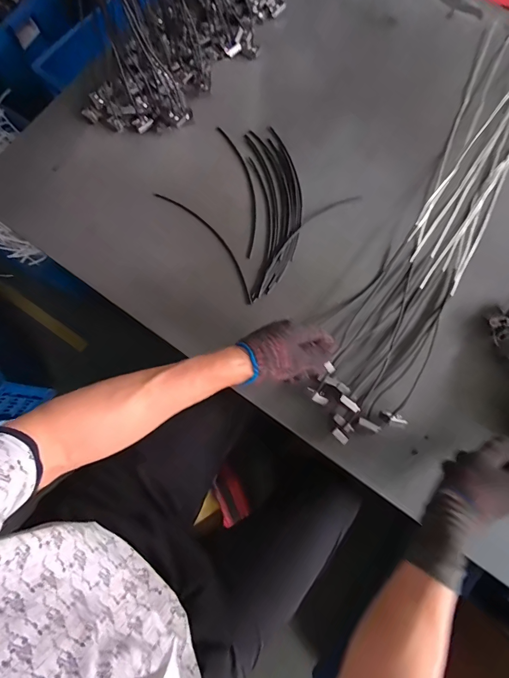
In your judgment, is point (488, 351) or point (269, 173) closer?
point (488, 351)

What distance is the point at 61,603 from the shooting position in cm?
31.0

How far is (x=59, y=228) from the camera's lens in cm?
70.2

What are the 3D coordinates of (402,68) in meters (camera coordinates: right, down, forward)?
(0.309, -0.567, 0.771)

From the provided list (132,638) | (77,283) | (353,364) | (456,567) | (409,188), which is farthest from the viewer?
(77,283)

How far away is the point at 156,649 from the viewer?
1.228ft

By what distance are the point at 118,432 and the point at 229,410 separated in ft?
0.848

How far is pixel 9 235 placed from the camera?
46.72 inches

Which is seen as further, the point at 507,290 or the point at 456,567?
the point at 507,290

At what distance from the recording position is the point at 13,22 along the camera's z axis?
141.3cm

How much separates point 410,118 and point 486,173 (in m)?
0.187

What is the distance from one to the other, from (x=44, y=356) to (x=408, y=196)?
1198 mm

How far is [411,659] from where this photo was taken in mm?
356

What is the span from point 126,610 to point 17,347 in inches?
42.22

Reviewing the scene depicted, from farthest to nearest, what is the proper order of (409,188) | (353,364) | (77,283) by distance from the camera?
(77,283)
(409,188)
(353,364)

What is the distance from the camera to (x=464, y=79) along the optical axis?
768mm

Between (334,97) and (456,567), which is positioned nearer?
(456,567)

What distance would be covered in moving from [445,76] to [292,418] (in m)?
0.779

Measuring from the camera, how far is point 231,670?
494mm

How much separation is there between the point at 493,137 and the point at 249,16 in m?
0.558

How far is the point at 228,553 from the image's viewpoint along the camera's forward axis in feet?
1.989

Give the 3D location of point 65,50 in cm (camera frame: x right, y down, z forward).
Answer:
(-52.0, -79.7, 101.4)

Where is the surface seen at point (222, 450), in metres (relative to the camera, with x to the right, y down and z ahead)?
(-0.057, 0.198, 0.652)
